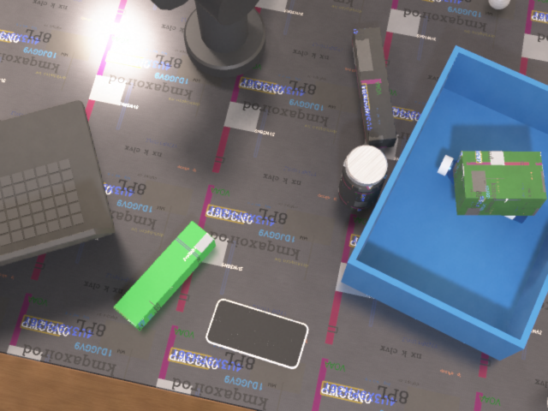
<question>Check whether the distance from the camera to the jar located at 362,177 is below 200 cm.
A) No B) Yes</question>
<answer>B</answer>
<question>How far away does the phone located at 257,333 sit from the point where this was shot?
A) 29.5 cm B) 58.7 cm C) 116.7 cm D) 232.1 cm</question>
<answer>C</answer>
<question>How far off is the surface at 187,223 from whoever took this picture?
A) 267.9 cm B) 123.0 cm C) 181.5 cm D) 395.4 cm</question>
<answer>B</answer>
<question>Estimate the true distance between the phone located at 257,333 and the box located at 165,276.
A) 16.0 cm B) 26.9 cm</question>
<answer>A</answer>
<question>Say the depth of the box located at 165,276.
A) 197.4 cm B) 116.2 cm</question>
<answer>B</answer>
